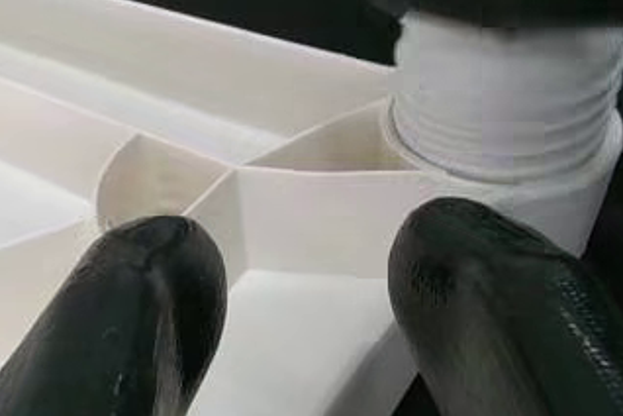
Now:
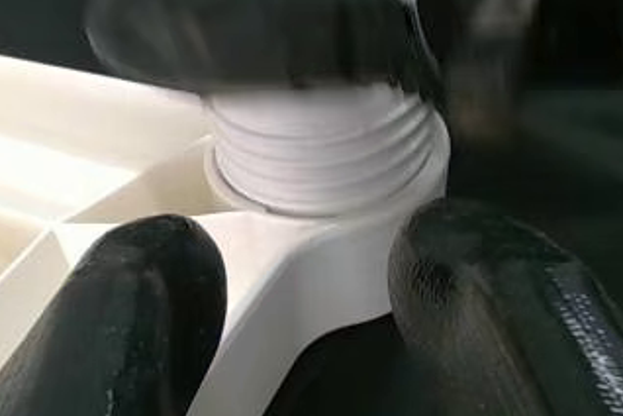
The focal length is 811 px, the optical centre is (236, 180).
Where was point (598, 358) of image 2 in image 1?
on the gripper
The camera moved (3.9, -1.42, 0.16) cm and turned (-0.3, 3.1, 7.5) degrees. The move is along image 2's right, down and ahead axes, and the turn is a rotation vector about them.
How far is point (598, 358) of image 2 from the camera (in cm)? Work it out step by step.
In image 1: it moves with the camera, so can't triangulate
Estimated depth ~ 6.3 cm
